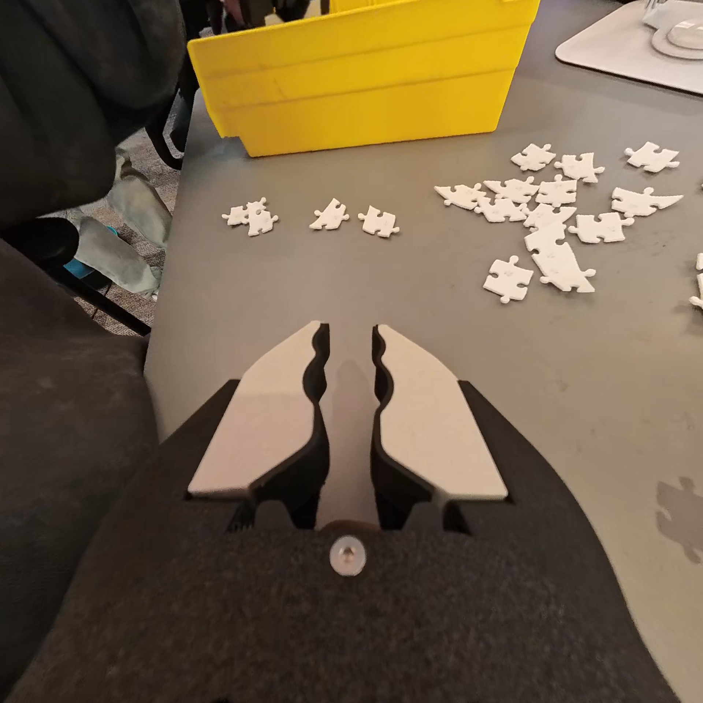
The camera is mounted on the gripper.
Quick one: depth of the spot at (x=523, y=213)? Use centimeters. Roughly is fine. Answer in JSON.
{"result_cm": 23}

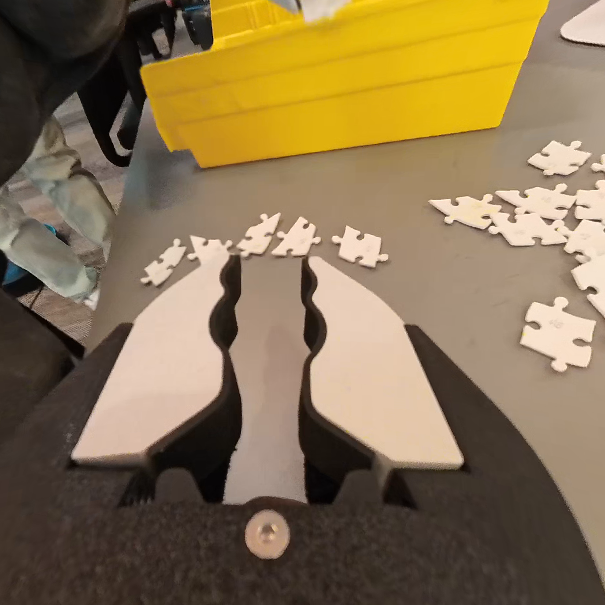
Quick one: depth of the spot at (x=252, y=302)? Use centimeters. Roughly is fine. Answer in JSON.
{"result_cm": 24}

